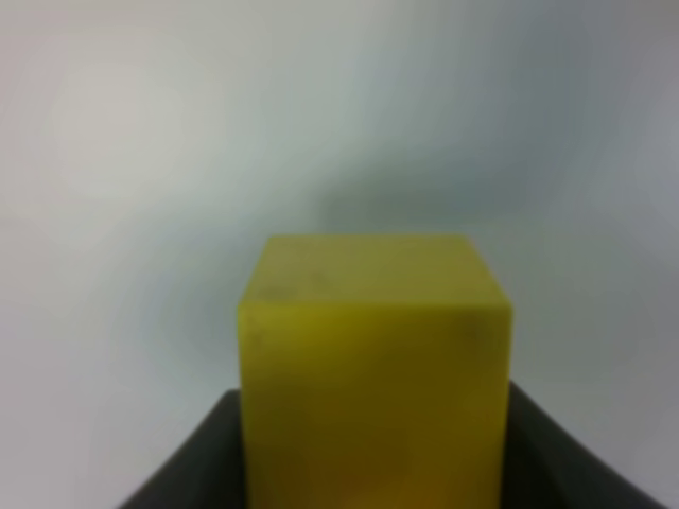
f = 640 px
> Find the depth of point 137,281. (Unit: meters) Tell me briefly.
Looking through the camera, point 137,281 is about 0.155 meters away.
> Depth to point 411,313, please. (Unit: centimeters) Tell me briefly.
The depth of point 411,313 is 9.8 centimeters.
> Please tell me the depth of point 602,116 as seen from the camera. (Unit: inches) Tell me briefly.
Point 602,116 appears at a camera distance of 5.9 inches.
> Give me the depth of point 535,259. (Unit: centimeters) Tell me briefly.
Point 535,259 sits 15.9 centimeters from the camera.
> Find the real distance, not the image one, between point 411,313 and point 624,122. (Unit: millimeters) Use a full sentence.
Taking depth into account, point 411,313 and point 624,122 are 87 millimeters apart.
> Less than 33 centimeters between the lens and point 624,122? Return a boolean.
True
